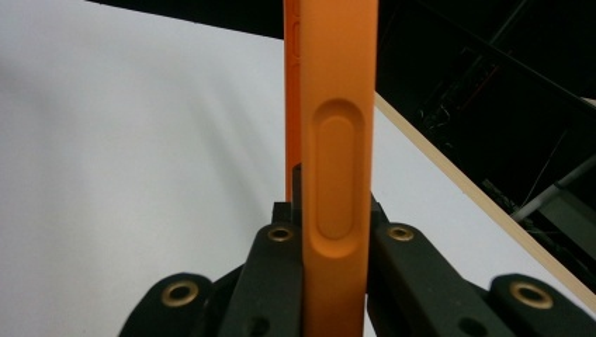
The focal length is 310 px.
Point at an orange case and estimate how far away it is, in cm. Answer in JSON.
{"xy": [338, 25], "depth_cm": 5.1}
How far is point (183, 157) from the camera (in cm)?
26.2
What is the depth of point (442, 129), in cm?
193.3
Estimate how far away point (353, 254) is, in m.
0.06
